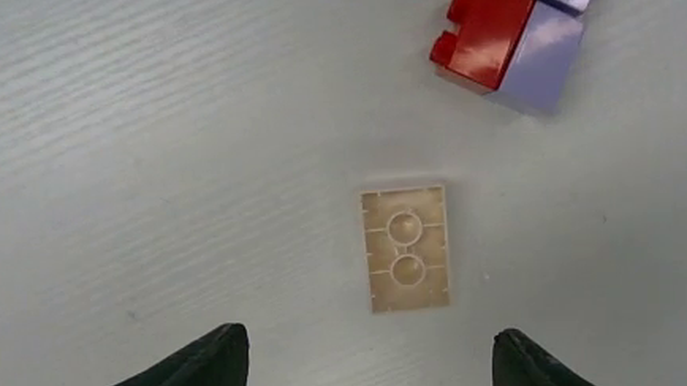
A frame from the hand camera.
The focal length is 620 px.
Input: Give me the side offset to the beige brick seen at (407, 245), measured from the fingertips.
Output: right 1.2 centimeters
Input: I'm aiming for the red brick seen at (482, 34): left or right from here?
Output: right
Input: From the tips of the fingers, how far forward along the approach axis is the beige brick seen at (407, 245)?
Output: roughly 7.1 centimeters
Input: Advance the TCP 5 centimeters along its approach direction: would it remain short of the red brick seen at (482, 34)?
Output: yes
